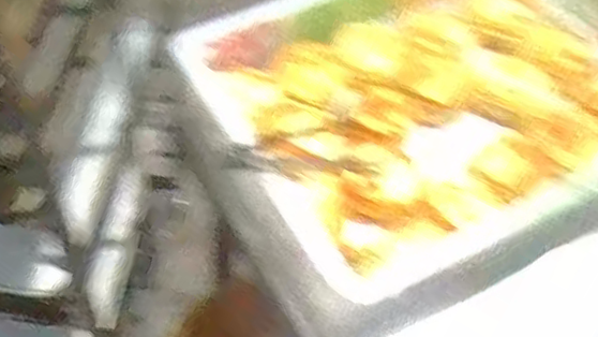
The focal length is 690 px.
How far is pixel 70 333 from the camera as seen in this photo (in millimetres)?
1304

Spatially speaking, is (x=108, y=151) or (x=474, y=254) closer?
(x=474, y=254)

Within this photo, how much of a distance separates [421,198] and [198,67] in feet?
1.064

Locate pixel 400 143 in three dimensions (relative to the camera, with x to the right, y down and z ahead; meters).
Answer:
(0.134, -0.033, 0.957)

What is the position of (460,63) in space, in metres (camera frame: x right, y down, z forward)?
(0.224, -0.146, 1.014)

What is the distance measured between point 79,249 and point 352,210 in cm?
67.6

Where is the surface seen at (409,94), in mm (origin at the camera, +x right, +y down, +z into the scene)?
(152, -102, 996)

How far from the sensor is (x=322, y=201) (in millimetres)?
816

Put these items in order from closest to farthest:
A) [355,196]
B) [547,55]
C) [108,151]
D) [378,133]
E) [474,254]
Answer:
[474,254] → [355,196] → [378,133] → [547,55] → [108,151]

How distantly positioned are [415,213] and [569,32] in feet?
1.372

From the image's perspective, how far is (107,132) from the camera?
4.009ft

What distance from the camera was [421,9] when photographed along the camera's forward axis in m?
1.029

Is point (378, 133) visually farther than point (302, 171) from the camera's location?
Yes

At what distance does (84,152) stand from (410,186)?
24.36 inches

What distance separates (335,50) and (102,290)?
71.1 cm

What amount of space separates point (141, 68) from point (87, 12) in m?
0.184

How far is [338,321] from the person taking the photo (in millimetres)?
751

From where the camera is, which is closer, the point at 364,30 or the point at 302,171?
the point at 302,171

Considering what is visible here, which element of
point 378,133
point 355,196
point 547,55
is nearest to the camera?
point 355,196

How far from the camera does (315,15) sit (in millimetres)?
972

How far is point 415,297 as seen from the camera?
29.22 inches

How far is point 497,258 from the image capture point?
789 mm

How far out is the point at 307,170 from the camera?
82.0cm
